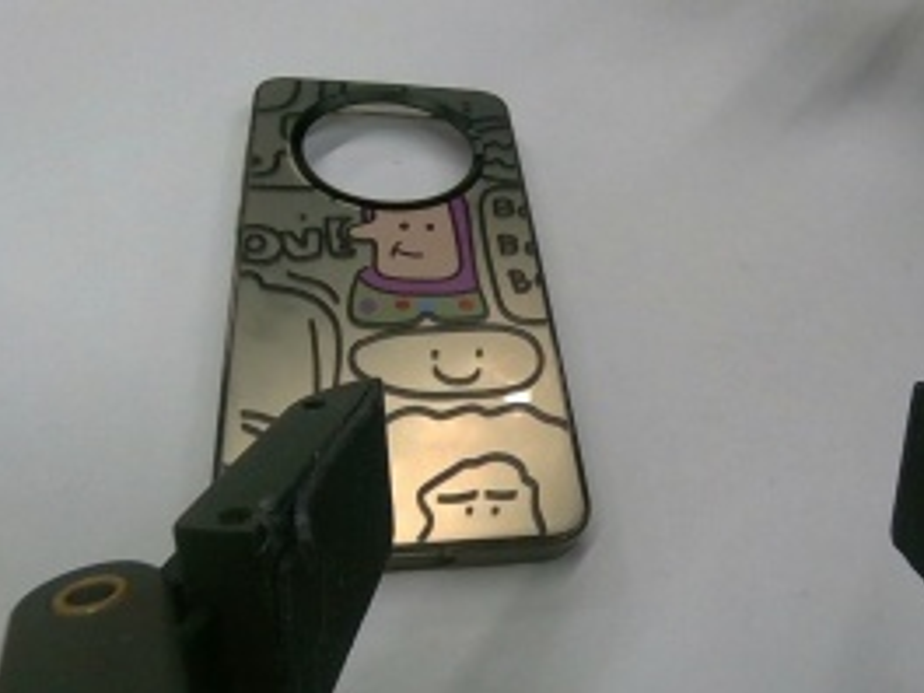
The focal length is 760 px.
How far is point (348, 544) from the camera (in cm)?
8.4
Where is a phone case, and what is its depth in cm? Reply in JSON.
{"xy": [351, 309], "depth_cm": 18.6}
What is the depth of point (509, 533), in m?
0.16
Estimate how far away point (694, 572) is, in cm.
17.8
